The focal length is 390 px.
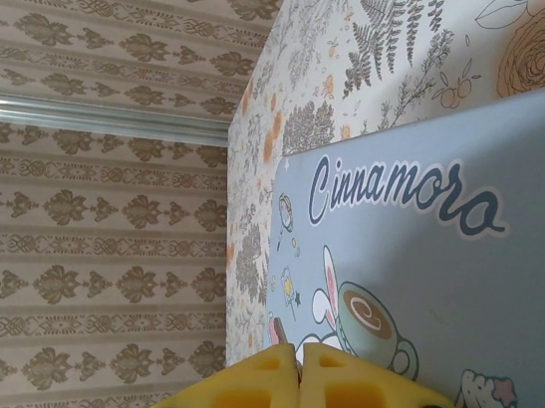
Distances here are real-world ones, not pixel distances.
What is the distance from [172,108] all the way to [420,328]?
777mm

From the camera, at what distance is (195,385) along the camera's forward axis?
2.80 inches

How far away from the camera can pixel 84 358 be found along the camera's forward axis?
0.69 metres

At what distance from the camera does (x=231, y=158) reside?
0.72 m

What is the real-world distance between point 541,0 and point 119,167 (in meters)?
0.77

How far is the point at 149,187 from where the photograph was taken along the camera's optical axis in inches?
31.39

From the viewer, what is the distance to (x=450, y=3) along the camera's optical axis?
0.18m

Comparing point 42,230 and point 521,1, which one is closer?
point 521,1

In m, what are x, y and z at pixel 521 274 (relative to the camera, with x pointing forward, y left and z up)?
(0.061, -0.041, -0.012)

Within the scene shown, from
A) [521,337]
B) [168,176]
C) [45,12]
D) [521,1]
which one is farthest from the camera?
[168,176]

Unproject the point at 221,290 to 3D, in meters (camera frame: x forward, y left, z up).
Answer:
(0.783, 0.101, -0.173)

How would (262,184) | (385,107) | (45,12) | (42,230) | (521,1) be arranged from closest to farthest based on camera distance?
(521,1), (385,107), (262,184), (45,12), (42,230)

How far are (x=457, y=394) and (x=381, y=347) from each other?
0.02 m

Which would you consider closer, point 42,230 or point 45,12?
point 45,12

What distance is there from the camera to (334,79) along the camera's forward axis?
1.009 ft

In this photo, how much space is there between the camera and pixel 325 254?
125 millimetres

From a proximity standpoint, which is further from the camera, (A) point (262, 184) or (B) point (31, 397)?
(B) point (31, 397)

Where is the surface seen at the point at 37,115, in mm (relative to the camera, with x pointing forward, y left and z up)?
(750, 439, 164)

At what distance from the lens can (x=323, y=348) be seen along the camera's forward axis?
0.09 metres

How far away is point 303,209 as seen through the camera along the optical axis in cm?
14.2

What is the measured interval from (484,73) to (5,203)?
798mm

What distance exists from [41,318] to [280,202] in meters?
0.69

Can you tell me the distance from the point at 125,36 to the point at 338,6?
1.302 feet
